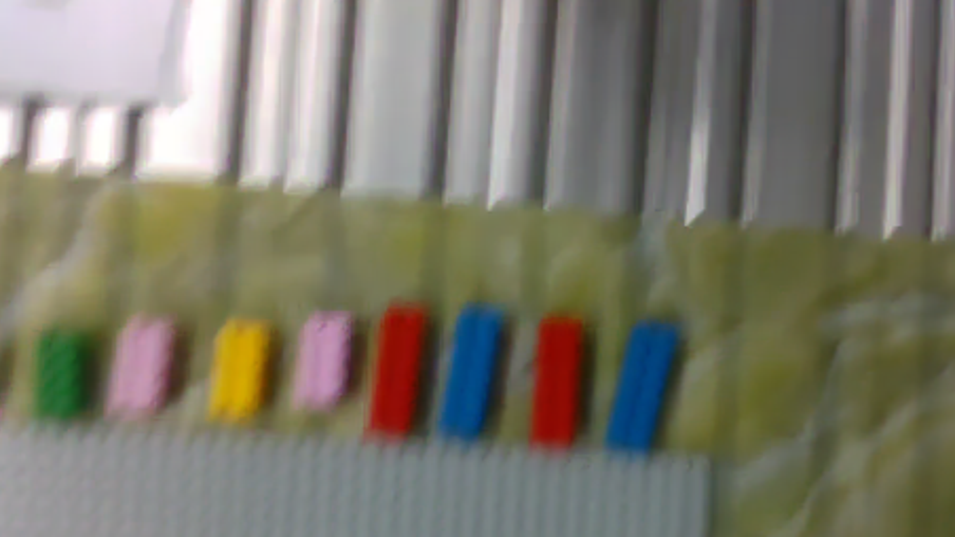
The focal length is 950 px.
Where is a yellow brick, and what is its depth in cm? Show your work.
Pixel: (246, 335)
Edge pixels: (235, 421), (245, 320)
Apparent size = √((245 − 235)² + (421 − 320)²) = 101 px
Actual size ≈ 3.9 cm
Depth = focal length × actual size / apparent size = 950 × 3.9 / 101 = 36.7 cm
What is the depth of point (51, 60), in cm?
37.0
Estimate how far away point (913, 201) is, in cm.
38.5
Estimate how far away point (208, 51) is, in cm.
37.4
